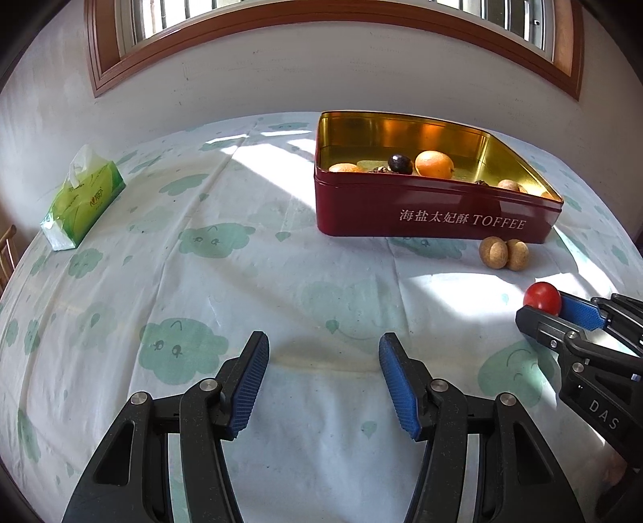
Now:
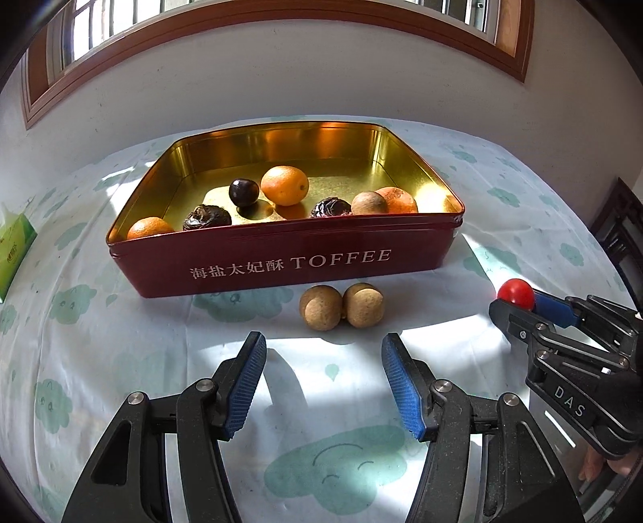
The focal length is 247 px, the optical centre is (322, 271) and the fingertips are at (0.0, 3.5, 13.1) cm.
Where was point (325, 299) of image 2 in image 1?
[503, 244]
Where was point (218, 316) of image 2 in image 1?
[418, 253]
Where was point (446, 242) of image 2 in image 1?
[552, 223]
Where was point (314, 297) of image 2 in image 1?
[496, 241]
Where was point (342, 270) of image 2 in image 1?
[494, 232]
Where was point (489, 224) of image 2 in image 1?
[565, 221]
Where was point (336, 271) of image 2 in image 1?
[490, 232]
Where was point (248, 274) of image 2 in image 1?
[441, 223]
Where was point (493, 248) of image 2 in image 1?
[570, 237]
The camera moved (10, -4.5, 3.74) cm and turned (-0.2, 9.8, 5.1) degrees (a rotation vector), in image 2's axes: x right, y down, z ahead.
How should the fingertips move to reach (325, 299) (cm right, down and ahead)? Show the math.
Same point in image 1: (503, 244)
Lens distortion: too large to triangulate
Estimated depth ≈ 12.7 cm
Right of the camera = (x - centre x) × depth / focal length = (325 - 322) × 12.7 / 247 = 0.2 cm
Down from the camera = (y - centre y) × depth / focal length = (299 - 271) × 12.7 / 247 = 1.4 cm
Offset = (right, down, depth) - fingertips = (0.2, 1.4, 12.7) - (0.0, 3.5, 13.1) = (0.2, -2.1, -0.4) cm
Would closing now pinch that exact spot? no
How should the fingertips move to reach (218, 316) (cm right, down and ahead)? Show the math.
Same point in image 1: (418, 253)
Lens distortion: too large to triangulate
Estimated depth ≈ 13.9 cm
Right of the camera ≈ -6.4 cm
Down from the camera ≈ 2.7 cm
Offset = (right, down, depth) - fingertips = (-6.4, 2.7, 13.9) - (0.0, 3.5, 13.1) = (-6.4, -0.8, 0.8) cm
Would closing now pinch that exact spot? no
